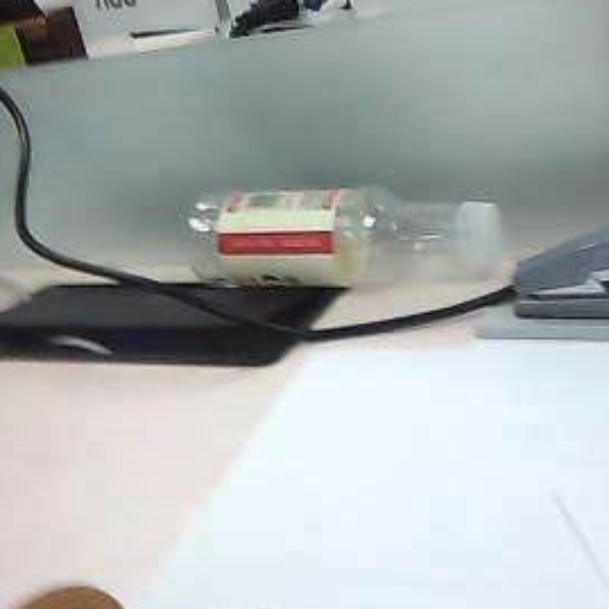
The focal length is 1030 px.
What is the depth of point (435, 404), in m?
0.515
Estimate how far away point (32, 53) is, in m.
1.116
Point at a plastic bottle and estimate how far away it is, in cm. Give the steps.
Position in the image: (363, 236)
Endpoints: (191, 237), (501, 237)
Span in pixels = 501 - 191 = 310 px
Real span ≈ 20.6 cm
Distance from the camera = focal length * real span / span in pixels = 1030 * 20.6 / 310 = 68.4 cm
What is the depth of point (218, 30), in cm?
90.3
